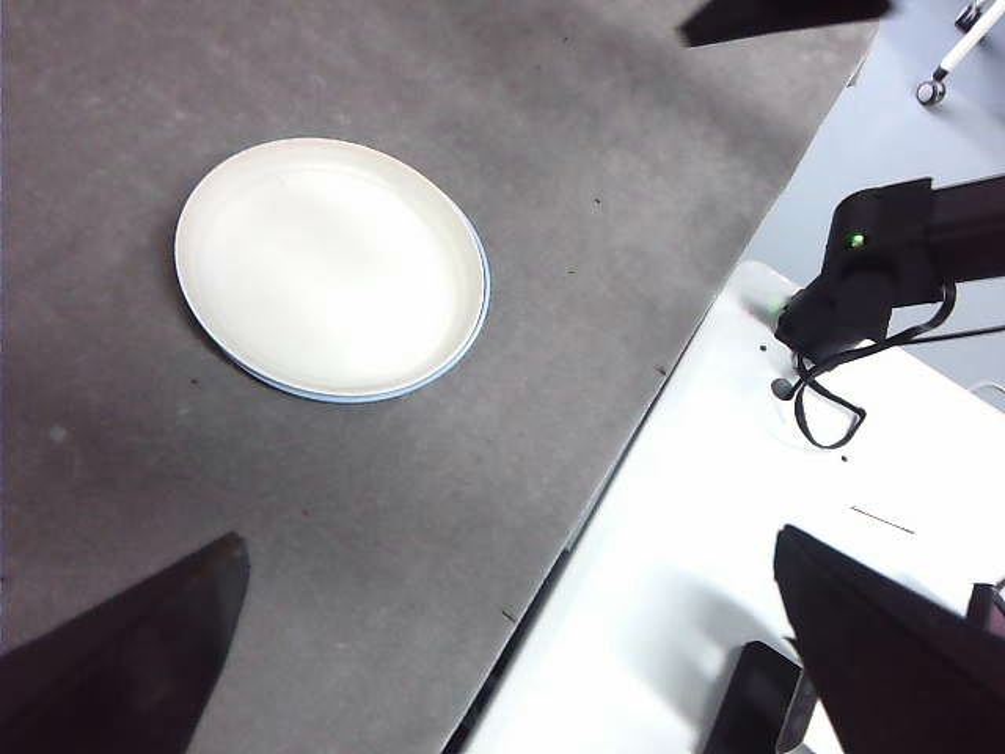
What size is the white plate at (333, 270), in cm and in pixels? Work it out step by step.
Actual span ≈ 21.5 cm
Edges: (200, 183), (460, 357)
Span in the image = sqrt((460 - 200)^2 + (357 - 183)^2) = 313 px
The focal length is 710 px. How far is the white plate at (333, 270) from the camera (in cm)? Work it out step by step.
Depth = focal length * actual span / span in the image = 710 * 21.5 / 313 = 48.8 cm
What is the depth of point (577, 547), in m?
0.478
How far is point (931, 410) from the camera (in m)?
0.599
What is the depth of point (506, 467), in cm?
48.8
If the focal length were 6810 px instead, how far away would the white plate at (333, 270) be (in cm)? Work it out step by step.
Depth = focal length * actual span / span in the image = 6810 * 21.5 / 313 = 467.8 cm
